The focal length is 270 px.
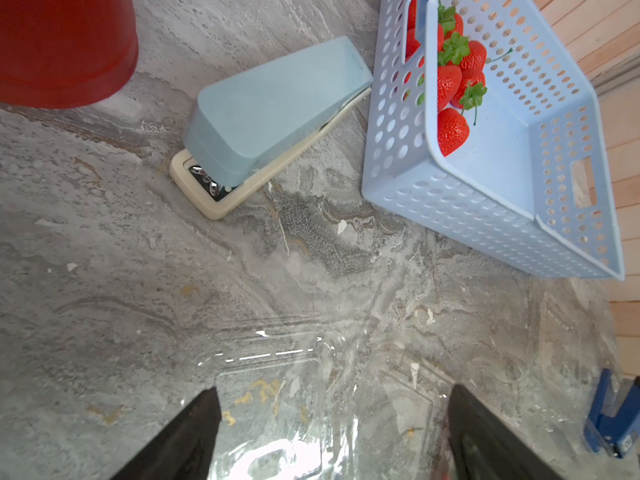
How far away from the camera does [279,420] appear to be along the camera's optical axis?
0.538 ft

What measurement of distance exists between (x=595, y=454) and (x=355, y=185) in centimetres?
50.3

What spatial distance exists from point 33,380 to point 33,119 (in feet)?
0.369

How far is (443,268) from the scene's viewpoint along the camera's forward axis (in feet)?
0.860

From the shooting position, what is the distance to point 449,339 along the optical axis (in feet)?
0.816

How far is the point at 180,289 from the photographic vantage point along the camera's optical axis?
0.152 metres

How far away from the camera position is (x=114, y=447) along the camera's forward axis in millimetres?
128

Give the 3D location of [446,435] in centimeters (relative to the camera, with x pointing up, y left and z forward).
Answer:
(-15.9, -11.1, 22.6)

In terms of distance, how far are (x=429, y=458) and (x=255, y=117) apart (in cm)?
26.5

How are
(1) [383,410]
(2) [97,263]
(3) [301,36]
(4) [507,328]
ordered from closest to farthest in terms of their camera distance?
1. (2) [97,263]
2. (1) [383,410]
3. (3) [301,36]
4. (4) [507,328]

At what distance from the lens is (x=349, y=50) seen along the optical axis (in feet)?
0.592

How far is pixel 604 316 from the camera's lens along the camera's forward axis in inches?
18.00

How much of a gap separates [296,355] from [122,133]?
0.515ft

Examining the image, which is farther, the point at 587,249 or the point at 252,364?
the point at 587,249

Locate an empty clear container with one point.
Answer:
(271,374)

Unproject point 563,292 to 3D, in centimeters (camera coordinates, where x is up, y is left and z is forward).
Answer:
(-7.5, -37.0, 38.8)

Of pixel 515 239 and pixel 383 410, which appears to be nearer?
pixel 383 410

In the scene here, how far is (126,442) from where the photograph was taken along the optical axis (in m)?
0.130
